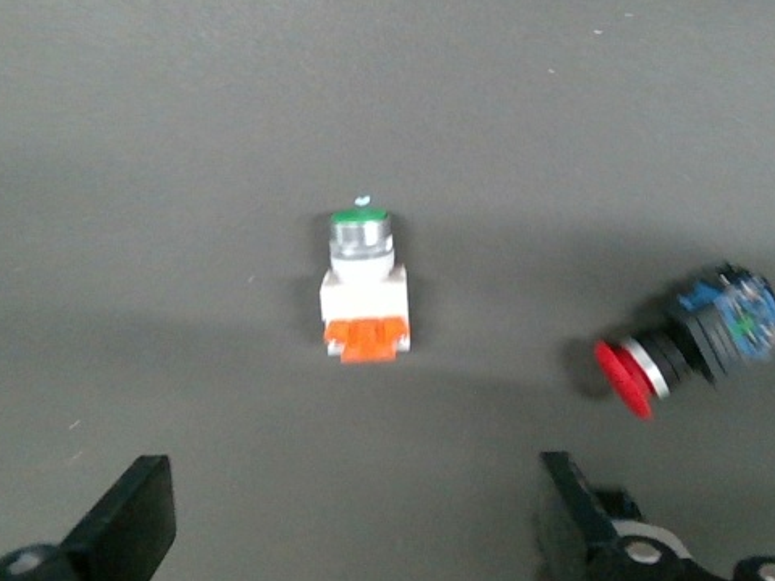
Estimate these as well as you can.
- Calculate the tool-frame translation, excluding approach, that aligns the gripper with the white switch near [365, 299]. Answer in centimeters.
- It's 0.3 cm to the left and 3.6 cm up.
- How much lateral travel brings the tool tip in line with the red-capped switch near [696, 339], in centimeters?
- It comes to 14.0 cm to the right.
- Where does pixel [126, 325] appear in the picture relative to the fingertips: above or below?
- In the picture, pixel [126, 325] is above the fingertips.
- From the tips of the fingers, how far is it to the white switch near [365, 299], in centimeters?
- 11.2 cm away.
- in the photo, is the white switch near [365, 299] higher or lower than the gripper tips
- The white switch near [365, 299] is higher in the photo.
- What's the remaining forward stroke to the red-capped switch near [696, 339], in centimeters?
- I'd say 10.7 cm.
